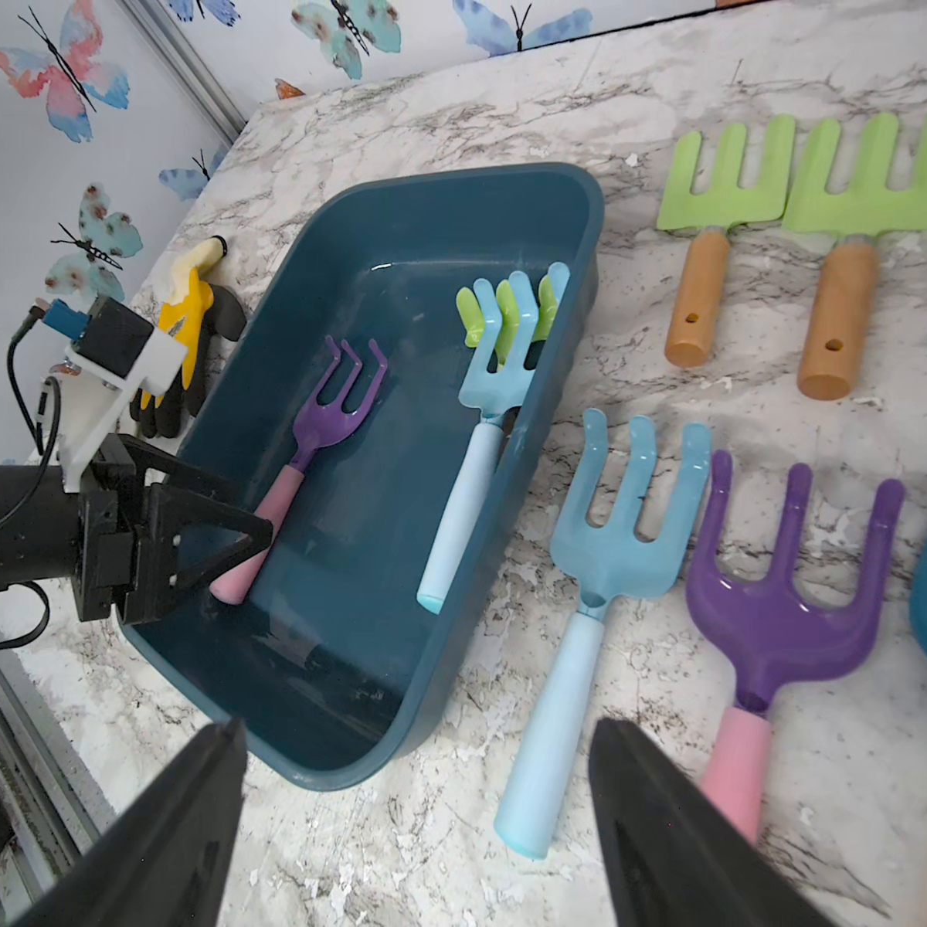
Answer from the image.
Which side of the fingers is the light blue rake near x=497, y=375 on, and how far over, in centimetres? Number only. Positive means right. 5.8
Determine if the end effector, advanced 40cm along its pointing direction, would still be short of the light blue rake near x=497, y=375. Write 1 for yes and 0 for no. 0
